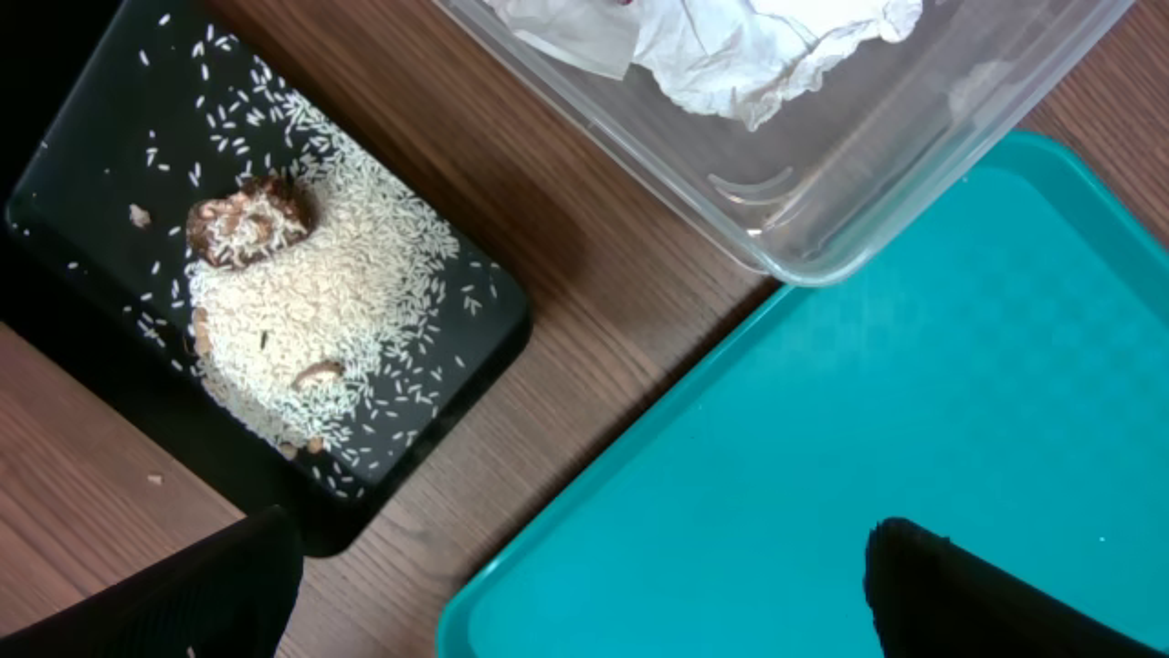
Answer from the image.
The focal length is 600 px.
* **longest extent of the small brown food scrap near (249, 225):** 6.2 centimetres
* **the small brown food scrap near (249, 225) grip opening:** 3.2 centimetres
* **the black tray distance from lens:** 30.2 centimetres
